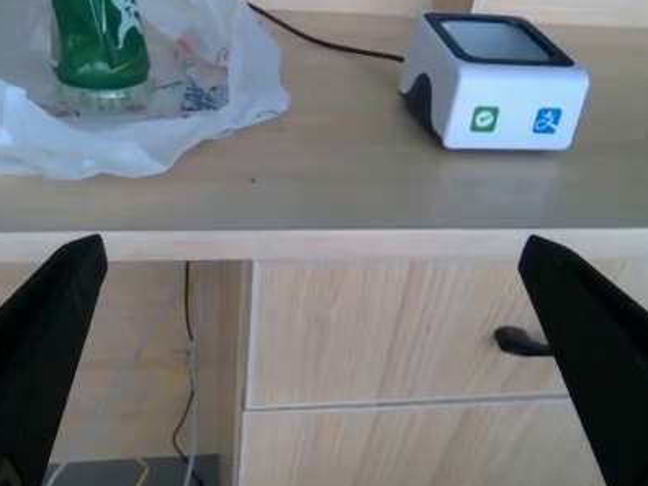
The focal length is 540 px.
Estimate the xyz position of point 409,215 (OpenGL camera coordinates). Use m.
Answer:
(0.047, 0.015, -0.310)

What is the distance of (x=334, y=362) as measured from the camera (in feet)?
1.19

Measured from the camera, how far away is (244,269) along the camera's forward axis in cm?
30.8

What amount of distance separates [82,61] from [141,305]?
1.810ft

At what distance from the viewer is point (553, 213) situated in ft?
1.08

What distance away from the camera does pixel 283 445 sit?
0.40 meters

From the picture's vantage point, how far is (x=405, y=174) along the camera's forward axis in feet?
1.13

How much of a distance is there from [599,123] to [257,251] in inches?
11.91

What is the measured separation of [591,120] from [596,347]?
1.282 ft

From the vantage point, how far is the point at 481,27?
0.41 m

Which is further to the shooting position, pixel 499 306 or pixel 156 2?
pixel 156 2

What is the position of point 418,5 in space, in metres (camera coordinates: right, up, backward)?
(0.118, 0.302, -0.718)

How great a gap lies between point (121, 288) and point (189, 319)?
120 millimetres

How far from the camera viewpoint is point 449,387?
0.40 metres

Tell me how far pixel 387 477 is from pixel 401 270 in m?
0.22

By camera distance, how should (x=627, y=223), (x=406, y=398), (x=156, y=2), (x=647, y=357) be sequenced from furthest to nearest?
(x=156, y=2), (x=406, y=398), (x=627, y=223), (x=647, y=357)

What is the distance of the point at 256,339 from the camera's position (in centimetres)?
33.5

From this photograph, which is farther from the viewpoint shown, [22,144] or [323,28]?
[323,28]

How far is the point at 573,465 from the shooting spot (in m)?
0.49

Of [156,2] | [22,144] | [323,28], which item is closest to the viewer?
[22,144]

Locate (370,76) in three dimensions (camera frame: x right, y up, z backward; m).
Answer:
(0.038, 0.141, -0.471)

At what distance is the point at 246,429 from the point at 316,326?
104 mm
